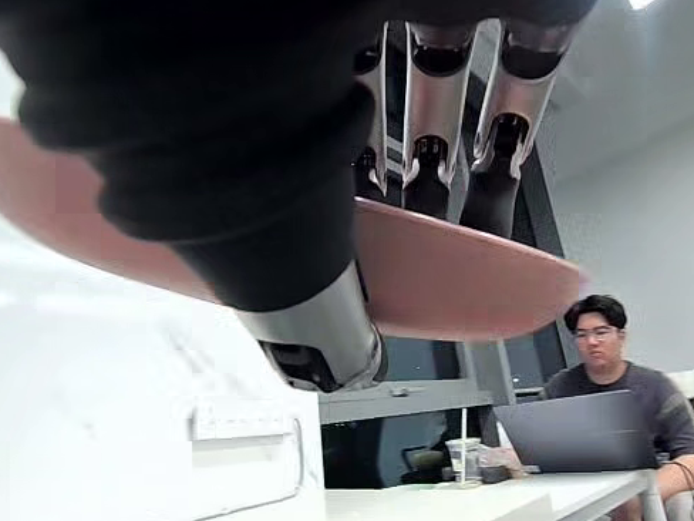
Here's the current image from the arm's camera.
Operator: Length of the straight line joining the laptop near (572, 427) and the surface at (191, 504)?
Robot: About 79cm.
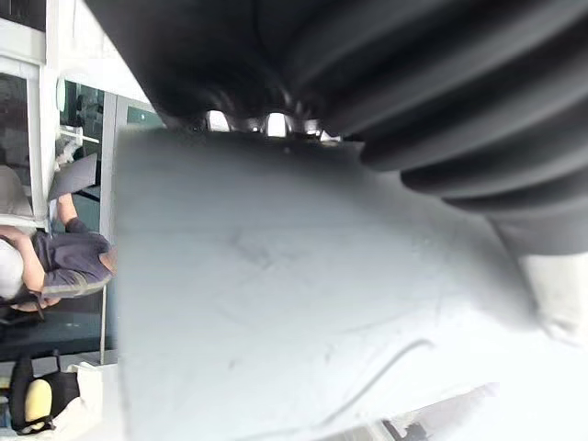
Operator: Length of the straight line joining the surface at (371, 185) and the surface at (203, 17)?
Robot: About 5cm.
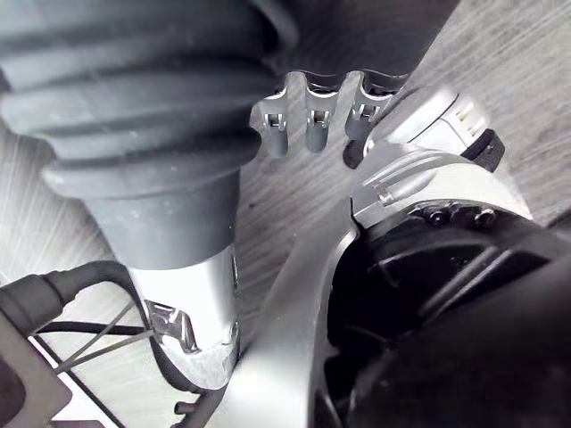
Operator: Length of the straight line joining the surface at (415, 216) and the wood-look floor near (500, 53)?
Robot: About 50cm.
